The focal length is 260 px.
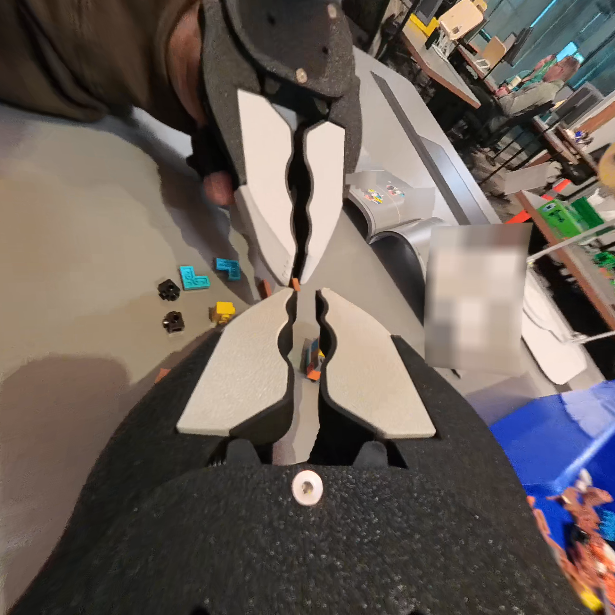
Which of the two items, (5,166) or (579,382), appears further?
(579,382)

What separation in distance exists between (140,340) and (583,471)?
427 mm

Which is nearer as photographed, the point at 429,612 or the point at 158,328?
the point at 429,612

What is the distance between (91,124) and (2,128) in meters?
0.048

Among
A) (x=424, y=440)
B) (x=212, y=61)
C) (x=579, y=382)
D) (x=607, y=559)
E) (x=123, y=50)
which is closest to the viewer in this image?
(x=424, y=440)

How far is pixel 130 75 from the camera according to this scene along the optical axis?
6.11 inches

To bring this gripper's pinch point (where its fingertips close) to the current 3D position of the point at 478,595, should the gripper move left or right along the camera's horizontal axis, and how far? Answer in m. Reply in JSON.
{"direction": "right", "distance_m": 0.026}

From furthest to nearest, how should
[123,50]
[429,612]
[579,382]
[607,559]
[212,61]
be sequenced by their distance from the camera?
[579,382] → [607,559] → [123,50] → [212,61] → [429,612]

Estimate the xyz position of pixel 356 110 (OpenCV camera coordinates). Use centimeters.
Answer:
(2.9, -11.6, 15.3)

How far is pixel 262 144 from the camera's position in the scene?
12.4 centimetres

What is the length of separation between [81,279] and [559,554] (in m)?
0.394

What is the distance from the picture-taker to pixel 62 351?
12.7 centimetres

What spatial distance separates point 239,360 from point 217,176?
4.07 inches

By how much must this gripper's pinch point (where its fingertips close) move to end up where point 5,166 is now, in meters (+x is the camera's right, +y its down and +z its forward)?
(-0.175, -0.074, 0.005)

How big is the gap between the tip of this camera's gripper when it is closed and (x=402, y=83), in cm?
78.1

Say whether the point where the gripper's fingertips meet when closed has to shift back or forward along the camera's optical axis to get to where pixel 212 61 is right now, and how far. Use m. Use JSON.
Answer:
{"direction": "back", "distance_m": 0.035}

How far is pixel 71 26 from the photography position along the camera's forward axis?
5.41 inches

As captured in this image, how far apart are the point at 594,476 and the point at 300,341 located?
349mm

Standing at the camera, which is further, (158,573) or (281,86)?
(281,86)

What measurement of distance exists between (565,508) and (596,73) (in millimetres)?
7400

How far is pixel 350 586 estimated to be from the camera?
39 mm

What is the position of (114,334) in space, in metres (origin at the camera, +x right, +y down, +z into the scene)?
(-0.104, 0.015, 0.140)

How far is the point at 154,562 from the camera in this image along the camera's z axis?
0.041 meters

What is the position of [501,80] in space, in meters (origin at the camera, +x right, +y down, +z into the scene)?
(2.991, -3.495, 3.979)

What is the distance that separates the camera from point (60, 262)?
142mm

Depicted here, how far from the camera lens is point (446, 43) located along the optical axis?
2.323 metres

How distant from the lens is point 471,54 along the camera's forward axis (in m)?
3.974
